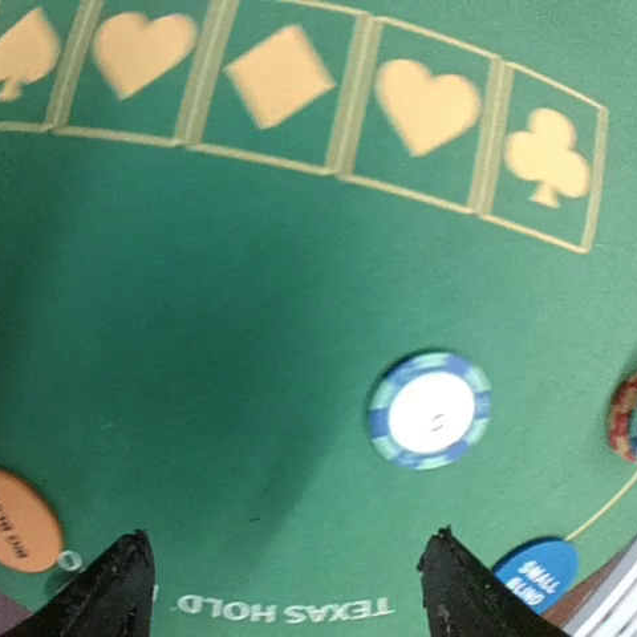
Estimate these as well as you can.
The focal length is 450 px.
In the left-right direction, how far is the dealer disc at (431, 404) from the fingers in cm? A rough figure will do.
Approximately 5 cm to the right.
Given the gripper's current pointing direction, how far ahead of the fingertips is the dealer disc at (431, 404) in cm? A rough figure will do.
5 cm in the pointing direction.
